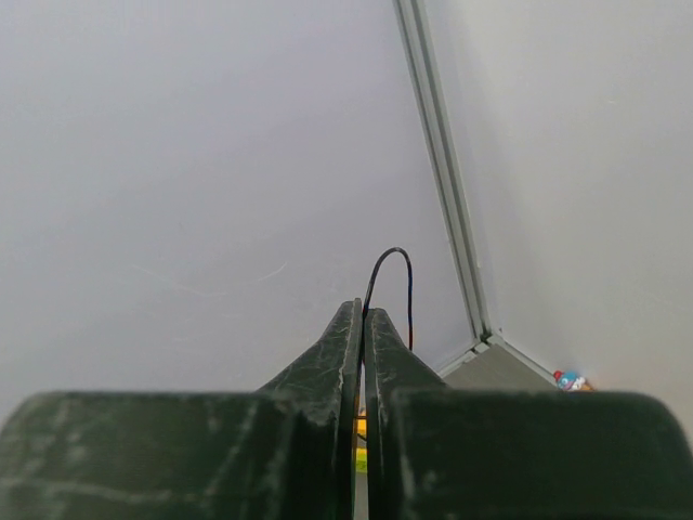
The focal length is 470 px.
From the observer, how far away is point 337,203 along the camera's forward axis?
68.4 cm

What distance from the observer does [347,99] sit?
634 mm

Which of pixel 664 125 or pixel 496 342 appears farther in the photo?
pixel 496 342

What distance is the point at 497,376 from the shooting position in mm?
768

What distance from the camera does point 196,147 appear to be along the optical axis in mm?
582

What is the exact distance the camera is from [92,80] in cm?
51.7

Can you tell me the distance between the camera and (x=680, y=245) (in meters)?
0.433

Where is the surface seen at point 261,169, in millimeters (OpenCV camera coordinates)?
(-111, -119, 622)

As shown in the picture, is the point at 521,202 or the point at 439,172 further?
the point at 439,172

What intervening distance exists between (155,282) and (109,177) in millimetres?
143

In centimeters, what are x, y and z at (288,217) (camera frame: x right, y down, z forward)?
(-8.0, -6.0, 66.1)

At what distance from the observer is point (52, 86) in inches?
19.86

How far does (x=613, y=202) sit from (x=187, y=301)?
539 mm

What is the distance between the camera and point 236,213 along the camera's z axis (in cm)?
63.1

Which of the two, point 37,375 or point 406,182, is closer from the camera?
point 37,375

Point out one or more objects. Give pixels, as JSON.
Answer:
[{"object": "thin black cable", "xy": [394, 249]}]

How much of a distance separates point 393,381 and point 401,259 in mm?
688

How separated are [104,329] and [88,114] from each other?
26.7 cm
